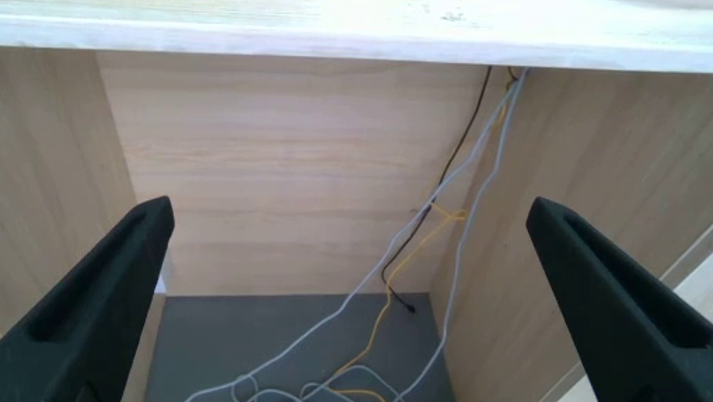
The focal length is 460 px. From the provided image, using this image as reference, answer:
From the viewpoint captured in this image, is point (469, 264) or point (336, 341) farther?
point (336, 341)

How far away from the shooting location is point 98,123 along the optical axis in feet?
2.651

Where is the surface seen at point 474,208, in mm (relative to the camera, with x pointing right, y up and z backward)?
(260, -18, -1067)

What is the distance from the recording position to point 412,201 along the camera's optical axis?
43.61 inches

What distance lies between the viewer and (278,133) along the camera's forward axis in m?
0.944

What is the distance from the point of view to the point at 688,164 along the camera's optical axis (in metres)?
0.552

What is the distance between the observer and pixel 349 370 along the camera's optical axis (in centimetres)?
117.0

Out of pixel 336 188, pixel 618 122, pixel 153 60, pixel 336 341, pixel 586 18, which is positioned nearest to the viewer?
pixel 586 18

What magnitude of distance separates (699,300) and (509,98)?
1.555ft

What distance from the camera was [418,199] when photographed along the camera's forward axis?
3.629 feet

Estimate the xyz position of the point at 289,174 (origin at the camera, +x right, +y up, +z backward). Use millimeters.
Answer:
(-143, 56, -1016)

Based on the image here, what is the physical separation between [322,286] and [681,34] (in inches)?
42.07

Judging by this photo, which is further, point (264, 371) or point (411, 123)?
point (264, 371)

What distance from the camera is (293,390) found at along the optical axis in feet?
3.673

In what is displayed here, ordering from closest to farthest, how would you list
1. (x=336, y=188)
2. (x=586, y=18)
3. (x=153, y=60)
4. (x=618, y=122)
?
(x=586, y=18)
(x=618, y=122)
(x=153, y=60)
(x=336, y=188)

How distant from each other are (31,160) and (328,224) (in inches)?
25.87

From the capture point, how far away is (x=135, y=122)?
890mm

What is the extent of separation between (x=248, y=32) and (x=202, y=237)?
0.928 metres

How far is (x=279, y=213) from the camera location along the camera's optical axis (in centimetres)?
109.3

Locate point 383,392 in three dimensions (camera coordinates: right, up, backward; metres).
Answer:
(0.067, -0.472, -1.143)

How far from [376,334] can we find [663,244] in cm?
79.4

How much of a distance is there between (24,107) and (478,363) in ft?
3.132

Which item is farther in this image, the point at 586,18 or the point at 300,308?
the point at 300,308
